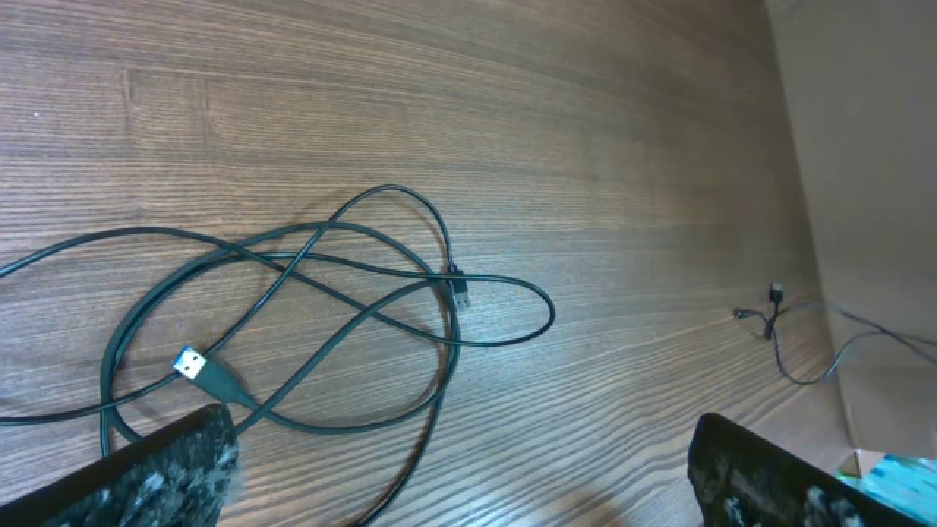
What is the fingertip distance to the small plug seen at (460, 286)?
0.266m
